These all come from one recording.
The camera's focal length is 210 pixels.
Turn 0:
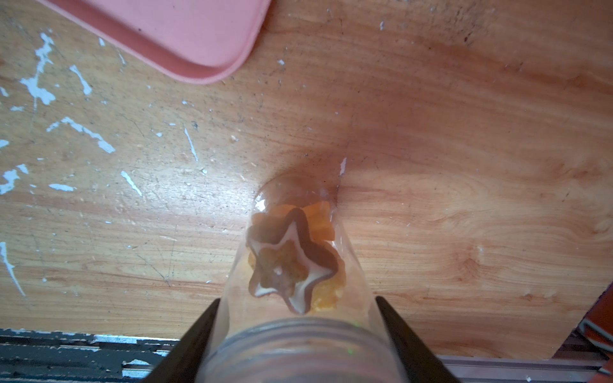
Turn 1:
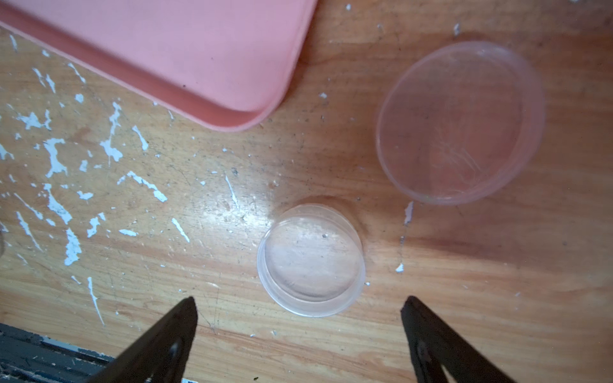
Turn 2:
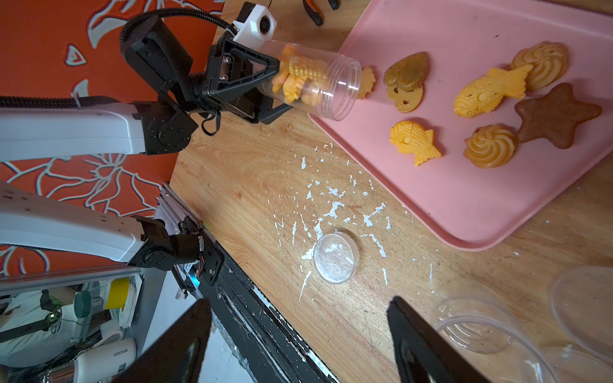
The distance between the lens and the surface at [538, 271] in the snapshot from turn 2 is 19.3 cm.
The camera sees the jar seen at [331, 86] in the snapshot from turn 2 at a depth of 23.3 cm.
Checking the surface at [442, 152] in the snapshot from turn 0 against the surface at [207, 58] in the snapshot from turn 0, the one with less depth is the surface at [207, 58] in the snapshot from turn 0.
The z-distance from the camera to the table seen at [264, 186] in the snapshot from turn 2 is 42.3 cm.
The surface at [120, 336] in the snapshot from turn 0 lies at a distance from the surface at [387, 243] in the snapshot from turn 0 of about 26.0 cm.
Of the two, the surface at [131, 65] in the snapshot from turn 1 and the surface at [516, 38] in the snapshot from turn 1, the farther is the surface at [131, 65] in the snapshot from turn 1.
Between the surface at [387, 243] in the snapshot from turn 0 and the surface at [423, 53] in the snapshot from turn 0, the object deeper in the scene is the surface at [387, 243] in the snapshot from turn 0.
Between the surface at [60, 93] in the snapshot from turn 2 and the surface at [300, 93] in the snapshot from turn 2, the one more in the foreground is the surface at [300, 93] in the snapshot from turn 2.
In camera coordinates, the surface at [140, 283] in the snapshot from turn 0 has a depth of 17.9 cm.
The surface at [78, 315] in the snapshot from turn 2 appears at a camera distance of 74.4 cm.
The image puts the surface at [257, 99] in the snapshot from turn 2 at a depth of 32.5 cm.
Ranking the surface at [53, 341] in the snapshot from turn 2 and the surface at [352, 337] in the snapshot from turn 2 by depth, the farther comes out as the surface at [53, 341] in the snapshot from turn 2.
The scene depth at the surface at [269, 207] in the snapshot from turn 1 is 13.3 cm.
